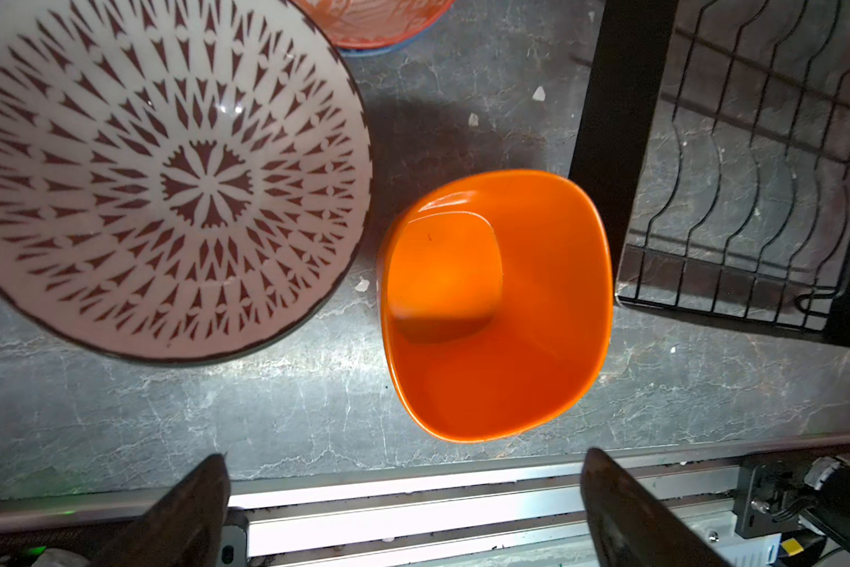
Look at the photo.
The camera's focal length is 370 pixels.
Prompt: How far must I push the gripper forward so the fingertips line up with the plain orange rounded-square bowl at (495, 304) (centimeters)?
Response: approximately 14.6 centimeters

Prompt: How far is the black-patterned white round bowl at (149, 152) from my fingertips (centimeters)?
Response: approximately 14.1 centimeters

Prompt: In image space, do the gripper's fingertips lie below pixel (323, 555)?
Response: no

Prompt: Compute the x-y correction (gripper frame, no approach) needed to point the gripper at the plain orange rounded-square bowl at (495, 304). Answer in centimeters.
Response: 6.2 centimeters to the right; 4.7 centimeters down

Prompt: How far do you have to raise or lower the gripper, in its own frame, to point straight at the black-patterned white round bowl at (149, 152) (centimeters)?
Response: 5.8 centimeters up

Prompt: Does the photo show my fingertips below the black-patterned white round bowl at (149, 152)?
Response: yes

